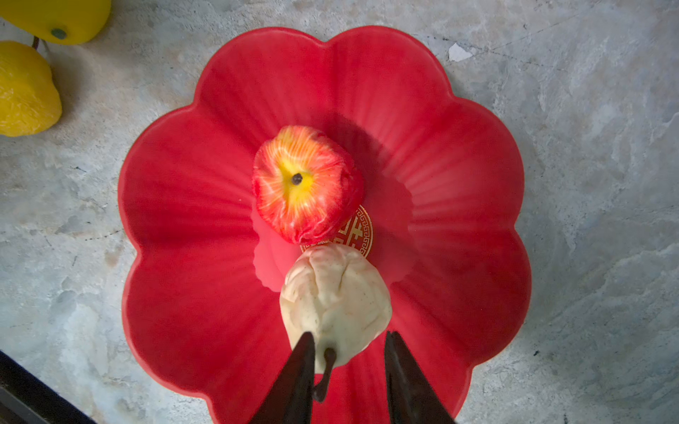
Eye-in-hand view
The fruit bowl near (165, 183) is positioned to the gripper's left.
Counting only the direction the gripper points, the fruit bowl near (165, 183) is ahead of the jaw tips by 8.1 centimeters.
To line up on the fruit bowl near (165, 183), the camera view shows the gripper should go up.
